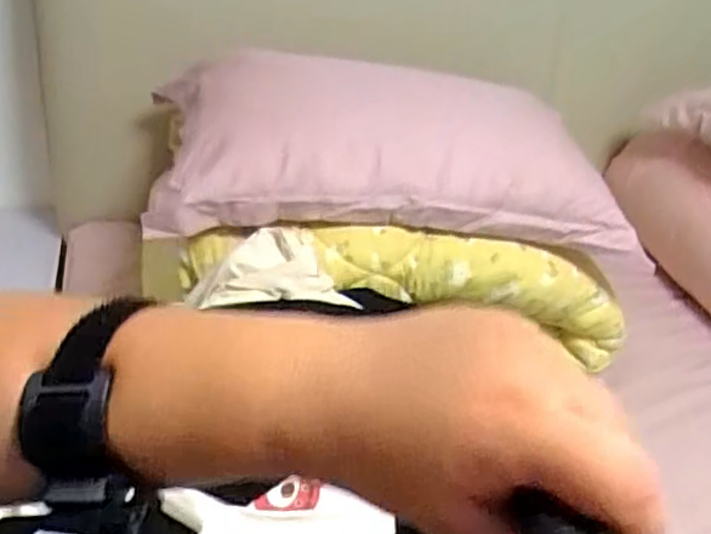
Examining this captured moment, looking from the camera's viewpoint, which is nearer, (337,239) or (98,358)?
(98,358)

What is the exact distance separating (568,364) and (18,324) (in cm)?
22.0

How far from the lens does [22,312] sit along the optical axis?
313mm

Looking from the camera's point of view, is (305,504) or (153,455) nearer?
(153,455)

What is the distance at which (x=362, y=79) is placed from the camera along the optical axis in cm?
115.2

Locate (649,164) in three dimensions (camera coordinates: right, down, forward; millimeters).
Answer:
(581, -202, 1464)

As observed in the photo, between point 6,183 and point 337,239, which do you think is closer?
point 337,239

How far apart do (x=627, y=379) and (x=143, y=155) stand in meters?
0.961

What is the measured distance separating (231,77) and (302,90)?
0.353 feet

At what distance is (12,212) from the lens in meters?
1.518

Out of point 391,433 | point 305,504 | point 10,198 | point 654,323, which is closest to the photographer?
point 391,433

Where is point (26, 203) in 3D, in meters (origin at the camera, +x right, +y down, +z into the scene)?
(-0.678, -0.131, 1.526)

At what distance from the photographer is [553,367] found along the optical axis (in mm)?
222

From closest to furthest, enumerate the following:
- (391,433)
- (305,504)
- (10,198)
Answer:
(391,433) → (305,504) → (10,198)

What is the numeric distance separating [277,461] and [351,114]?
36.69 inches

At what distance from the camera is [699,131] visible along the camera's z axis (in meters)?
1.342

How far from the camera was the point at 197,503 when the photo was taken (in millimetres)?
724

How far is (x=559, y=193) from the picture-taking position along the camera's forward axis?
3.626ft

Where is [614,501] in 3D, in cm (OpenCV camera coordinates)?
(6.9, 6.3, 19.9)

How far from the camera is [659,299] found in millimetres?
1396

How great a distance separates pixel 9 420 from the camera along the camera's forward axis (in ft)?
0.944

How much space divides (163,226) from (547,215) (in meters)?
0.554

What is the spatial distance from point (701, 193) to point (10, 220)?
1.352 m
